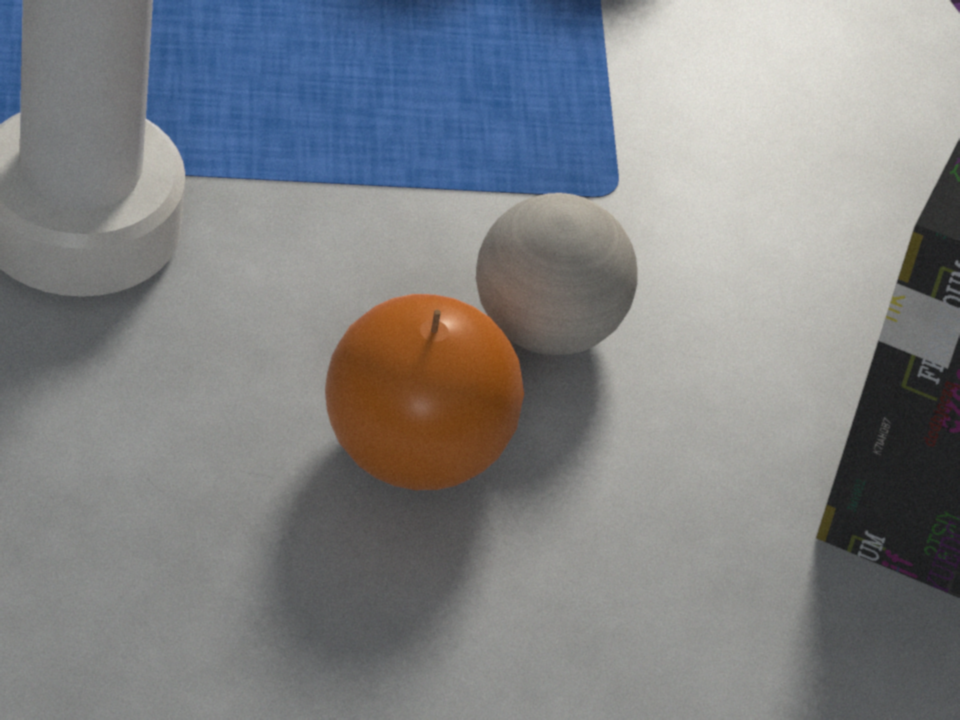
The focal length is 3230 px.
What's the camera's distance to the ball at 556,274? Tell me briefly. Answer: That's 1.23m.
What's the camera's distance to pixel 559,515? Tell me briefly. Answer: That's 1.22m.
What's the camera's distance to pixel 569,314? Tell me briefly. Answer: That's 1.23m.
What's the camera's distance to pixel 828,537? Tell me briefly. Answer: That's 1.22m.
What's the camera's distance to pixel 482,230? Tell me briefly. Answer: That's 1.32m.
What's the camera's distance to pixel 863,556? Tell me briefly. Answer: That's 1.22m.
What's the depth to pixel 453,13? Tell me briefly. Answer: Estimated at 1.40m.
